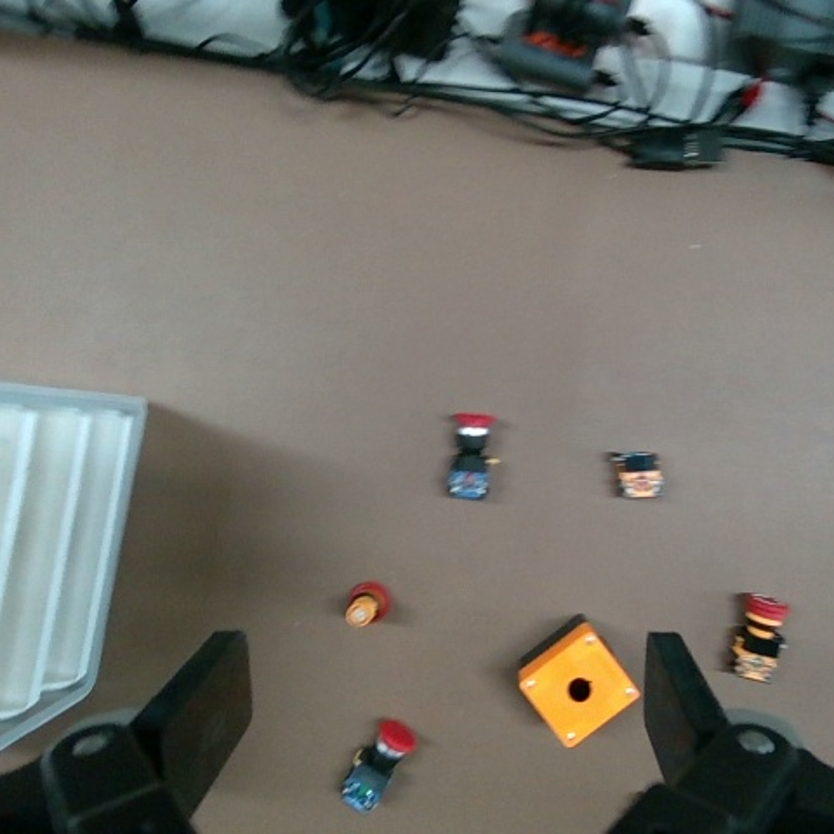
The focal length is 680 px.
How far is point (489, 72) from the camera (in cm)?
65.1
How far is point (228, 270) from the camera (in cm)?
64.7
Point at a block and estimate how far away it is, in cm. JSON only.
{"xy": [574, 681], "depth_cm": 58.6}
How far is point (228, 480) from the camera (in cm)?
64.4
